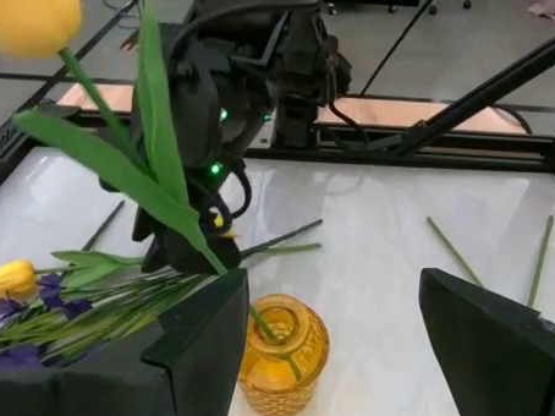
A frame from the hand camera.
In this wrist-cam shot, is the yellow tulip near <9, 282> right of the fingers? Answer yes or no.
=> no
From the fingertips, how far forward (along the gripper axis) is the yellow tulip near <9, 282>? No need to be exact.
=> 23 cm ahead.
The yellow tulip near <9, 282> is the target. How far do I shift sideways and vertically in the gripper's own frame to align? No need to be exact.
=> The gripper should go 28 cm to the left and 12 cm down.
